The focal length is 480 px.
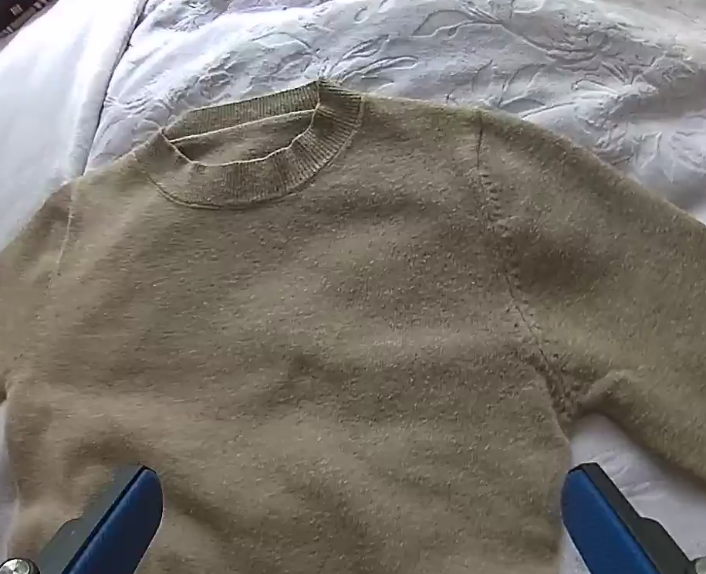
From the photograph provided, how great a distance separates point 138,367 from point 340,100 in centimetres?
22.9

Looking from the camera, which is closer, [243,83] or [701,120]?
[701,120]

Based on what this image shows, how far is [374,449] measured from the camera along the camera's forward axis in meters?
0.256

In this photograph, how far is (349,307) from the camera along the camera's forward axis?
28.5cm

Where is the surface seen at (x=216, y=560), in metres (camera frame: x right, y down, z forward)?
(-0.085, 0.165, 0.248)

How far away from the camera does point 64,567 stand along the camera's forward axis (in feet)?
0.212

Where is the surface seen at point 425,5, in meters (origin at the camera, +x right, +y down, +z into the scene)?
(0.053, -0.216, 0.313)

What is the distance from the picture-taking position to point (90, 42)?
437 mm

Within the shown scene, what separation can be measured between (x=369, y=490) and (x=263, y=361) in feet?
0.330

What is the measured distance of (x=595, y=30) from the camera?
0.913 ft

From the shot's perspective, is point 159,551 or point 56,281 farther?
point 56,281

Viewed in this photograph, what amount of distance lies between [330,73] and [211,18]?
0.622ft

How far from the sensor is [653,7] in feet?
0.948

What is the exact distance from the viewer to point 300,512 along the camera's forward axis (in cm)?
24.8

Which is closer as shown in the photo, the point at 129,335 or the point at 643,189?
the point at 643,189

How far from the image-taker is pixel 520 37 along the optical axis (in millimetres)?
297

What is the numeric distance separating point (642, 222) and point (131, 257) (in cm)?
34.6

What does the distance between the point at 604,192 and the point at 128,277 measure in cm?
32.7

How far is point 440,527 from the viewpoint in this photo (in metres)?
0.232

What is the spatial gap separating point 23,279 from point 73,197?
0.290 feet

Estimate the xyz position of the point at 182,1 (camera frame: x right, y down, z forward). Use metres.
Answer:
(-0.180, -0.308, 0.417)
